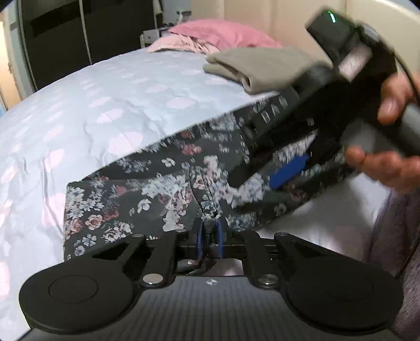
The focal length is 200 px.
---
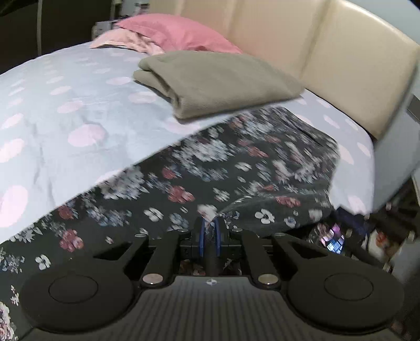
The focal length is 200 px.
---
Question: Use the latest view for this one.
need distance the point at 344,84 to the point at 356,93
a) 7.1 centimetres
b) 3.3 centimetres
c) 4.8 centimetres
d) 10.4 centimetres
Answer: a

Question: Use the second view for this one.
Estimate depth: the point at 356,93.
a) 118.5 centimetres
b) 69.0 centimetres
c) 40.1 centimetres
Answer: b

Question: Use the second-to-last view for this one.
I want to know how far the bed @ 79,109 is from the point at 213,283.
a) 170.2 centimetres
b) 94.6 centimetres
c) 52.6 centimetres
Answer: c

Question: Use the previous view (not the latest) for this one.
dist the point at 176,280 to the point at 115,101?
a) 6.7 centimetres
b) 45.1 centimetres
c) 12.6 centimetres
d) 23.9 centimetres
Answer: b

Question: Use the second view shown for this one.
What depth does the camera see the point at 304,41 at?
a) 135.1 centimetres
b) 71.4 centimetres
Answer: b

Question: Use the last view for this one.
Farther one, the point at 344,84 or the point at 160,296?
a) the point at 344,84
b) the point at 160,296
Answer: a

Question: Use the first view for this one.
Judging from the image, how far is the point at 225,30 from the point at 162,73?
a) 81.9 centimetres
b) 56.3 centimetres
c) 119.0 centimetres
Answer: b

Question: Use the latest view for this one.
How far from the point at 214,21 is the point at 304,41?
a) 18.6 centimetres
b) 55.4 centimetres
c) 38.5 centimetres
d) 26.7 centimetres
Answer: b

